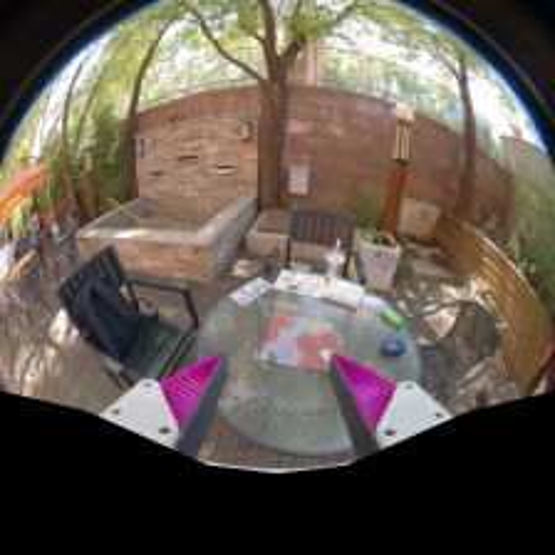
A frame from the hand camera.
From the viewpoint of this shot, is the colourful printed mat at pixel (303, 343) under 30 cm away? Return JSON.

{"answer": false}

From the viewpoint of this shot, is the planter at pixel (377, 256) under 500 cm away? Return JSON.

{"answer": true}

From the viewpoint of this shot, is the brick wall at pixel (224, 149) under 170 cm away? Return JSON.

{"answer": false}

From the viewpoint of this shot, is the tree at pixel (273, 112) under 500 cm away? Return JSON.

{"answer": true}

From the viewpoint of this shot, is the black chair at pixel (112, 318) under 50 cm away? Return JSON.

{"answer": false}

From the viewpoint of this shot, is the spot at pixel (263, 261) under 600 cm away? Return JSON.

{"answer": true}

